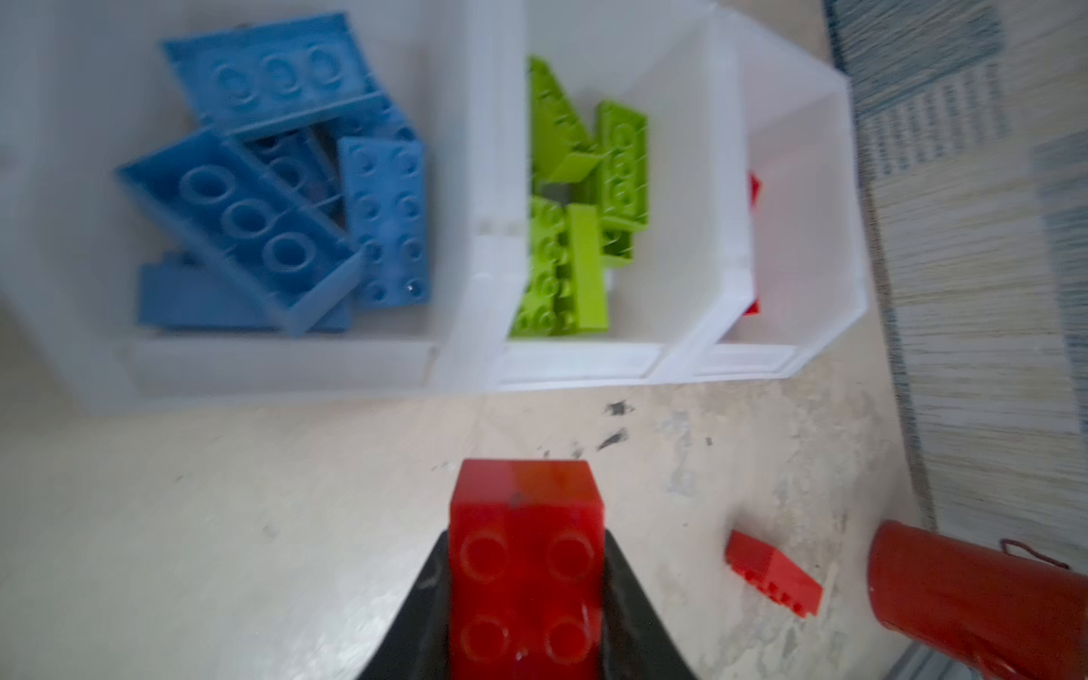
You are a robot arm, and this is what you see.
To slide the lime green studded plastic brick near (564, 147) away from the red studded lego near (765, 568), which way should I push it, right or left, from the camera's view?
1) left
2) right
1

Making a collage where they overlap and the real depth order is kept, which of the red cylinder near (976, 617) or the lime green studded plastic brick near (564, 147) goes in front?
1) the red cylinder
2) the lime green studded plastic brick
2

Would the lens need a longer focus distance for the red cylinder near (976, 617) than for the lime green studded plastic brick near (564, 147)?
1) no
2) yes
2

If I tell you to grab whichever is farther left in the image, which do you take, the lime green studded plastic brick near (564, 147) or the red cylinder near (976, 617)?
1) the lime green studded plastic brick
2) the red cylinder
1

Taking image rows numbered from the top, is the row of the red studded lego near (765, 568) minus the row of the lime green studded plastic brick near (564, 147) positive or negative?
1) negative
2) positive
2

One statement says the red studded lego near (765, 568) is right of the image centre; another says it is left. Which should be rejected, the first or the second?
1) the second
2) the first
1

